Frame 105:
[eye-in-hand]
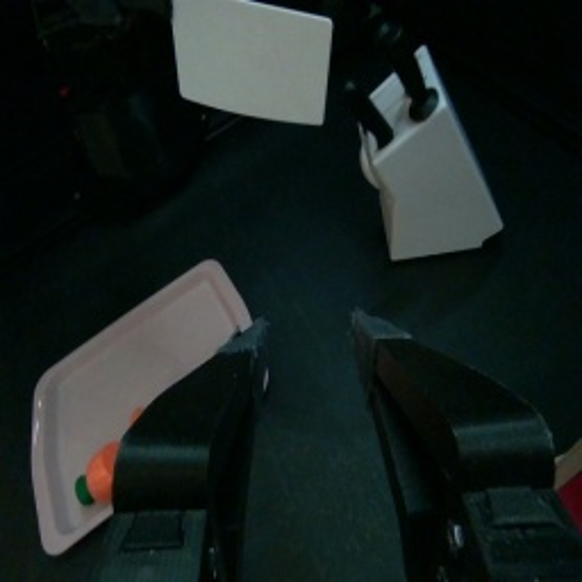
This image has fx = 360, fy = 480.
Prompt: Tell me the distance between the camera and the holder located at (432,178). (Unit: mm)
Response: 306

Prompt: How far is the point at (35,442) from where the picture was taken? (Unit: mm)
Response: 337

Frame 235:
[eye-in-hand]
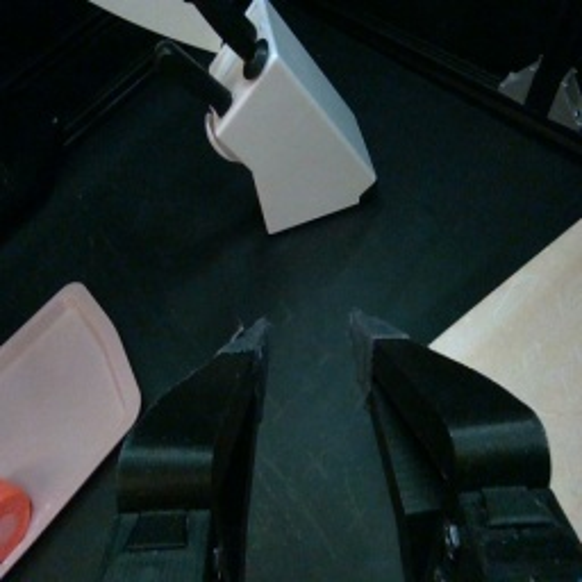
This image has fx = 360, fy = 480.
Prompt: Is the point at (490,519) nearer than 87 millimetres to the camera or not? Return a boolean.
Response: True

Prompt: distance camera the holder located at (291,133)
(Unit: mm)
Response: 276

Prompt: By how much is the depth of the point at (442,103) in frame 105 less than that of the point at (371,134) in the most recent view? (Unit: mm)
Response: 115

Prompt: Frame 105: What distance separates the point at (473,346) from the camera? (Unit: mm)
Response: 316

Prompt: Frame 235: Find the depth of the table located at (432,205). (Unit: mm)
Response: 331

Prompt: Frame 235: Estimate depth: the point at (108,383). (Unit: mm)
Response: 313

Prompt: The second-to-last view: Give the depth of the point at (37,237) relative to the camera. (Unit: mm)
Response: 505

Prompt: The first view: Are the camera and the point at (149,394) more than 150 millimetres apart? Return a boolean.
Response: True

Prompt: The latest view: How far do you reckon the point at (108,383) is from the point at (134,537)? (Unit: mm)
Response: 279

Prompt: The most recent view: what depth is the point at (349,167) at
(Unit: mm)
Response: 312

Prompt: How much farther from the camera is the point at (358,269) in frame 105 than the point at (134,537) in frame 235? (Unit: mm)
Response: 314

